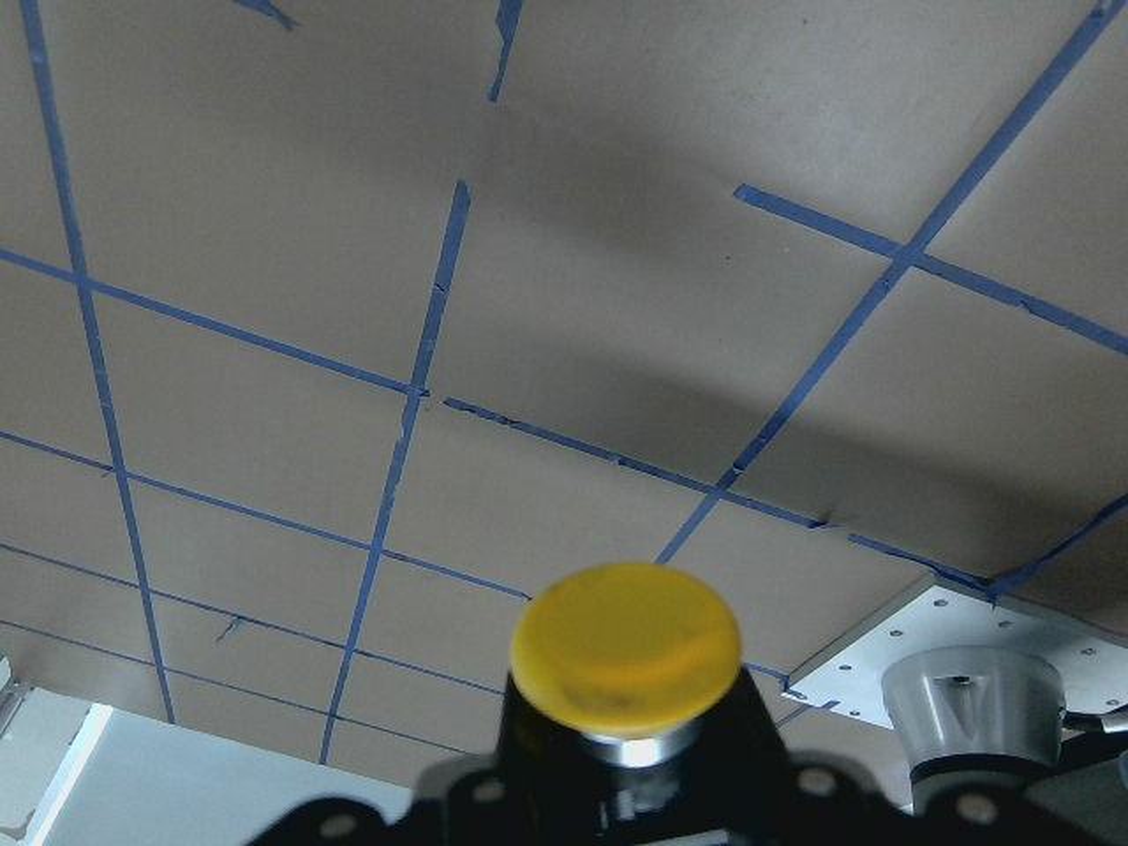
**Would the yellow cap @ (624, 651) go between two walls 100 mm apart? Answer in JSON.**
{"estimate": true}

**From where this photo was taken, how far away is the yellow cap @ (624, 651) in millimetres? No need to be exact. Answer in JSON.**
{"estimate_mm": 144}

